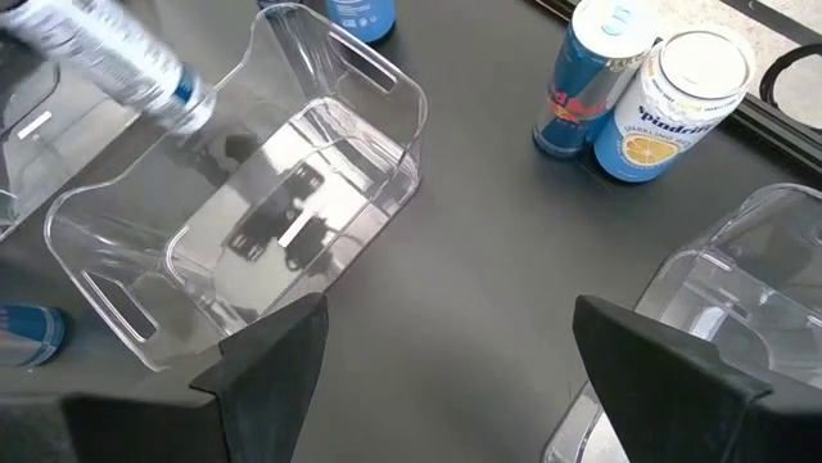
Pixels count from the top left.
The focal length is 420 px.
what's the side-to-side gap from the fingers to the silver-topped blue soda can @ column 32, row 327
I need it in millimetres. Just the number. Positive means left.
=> +336
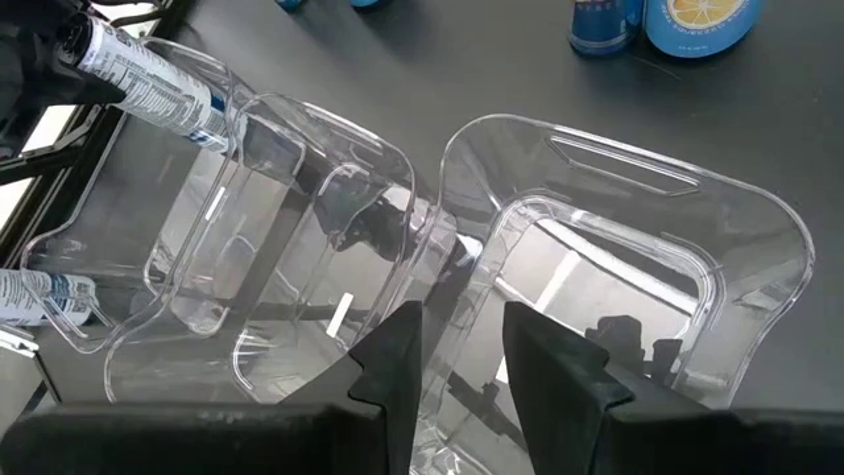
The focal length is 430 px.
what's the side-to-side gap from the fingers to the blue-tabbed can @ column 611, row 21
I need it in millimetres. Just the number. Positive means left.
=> -114
